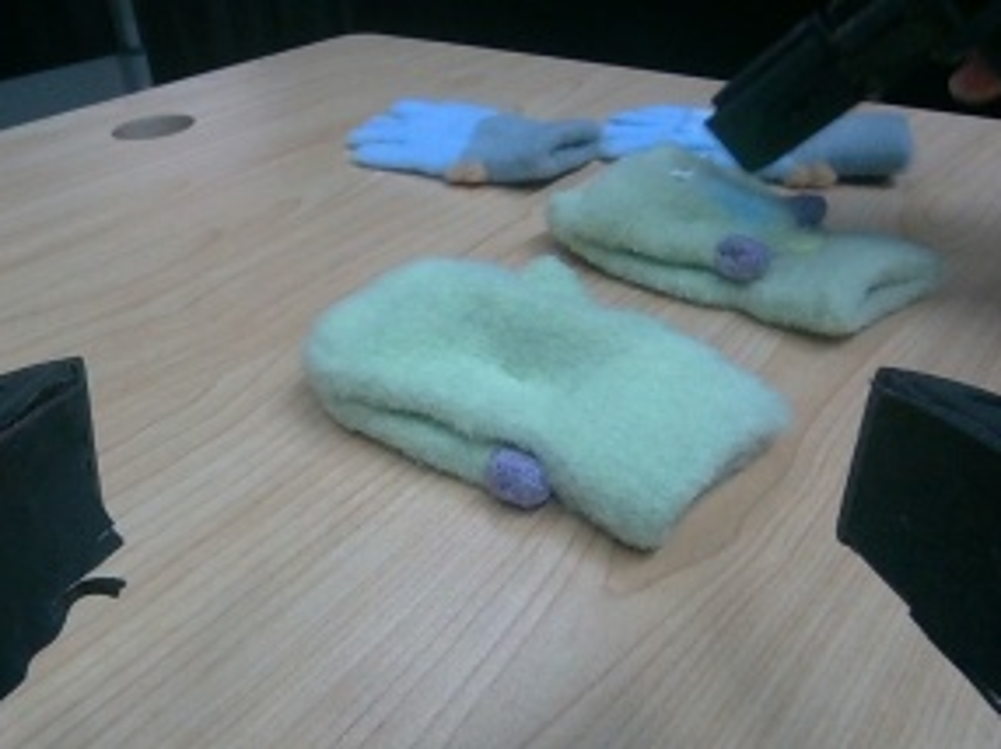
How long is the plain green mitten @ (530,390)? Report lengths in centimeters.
11 cm.
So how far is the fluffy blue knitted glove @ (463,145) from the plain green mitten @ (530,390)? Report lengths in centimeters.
21 cm.
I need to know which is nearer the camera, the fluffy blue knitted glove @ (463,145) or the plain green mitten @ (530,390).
The plain green mitten.
